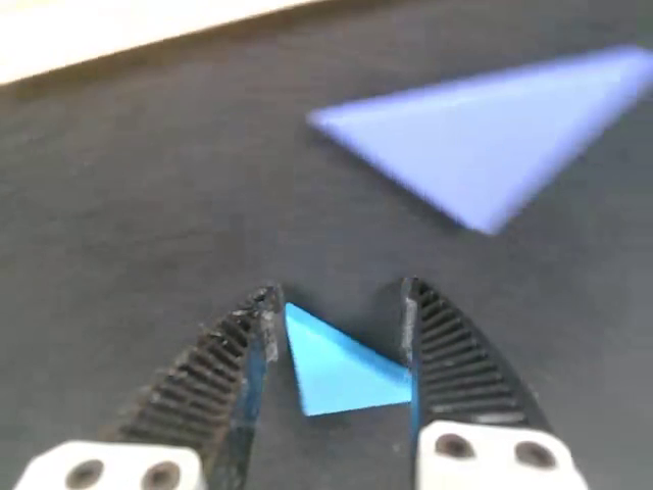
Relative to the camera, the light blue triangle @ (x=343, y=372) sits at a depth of 129 mm.
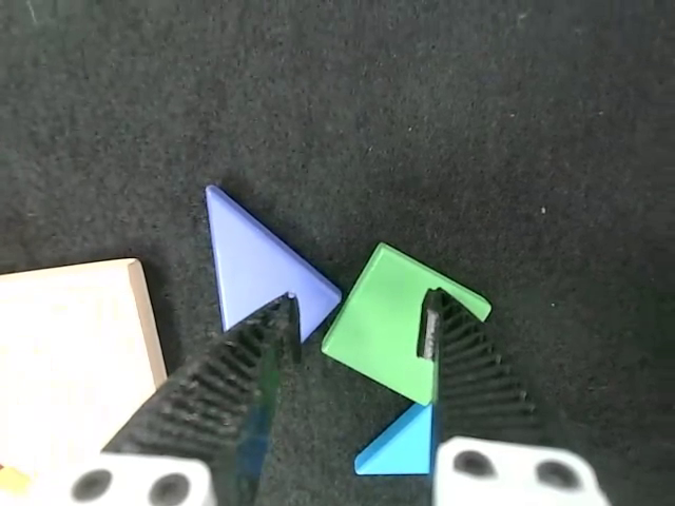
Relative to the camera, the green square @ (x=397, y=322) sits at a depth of 132 mm.
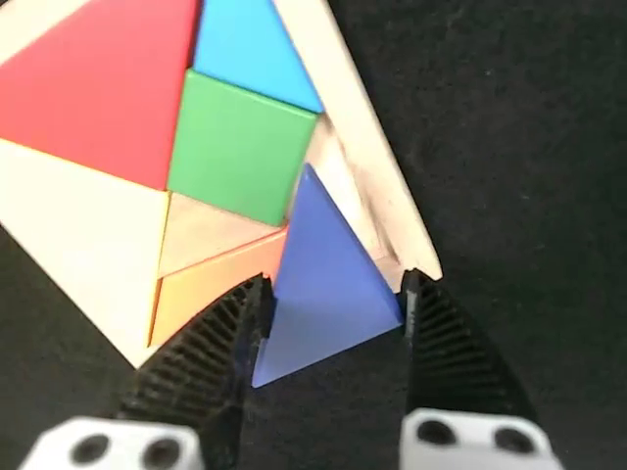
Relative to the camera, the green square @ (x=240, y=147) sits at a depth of 122 mm.
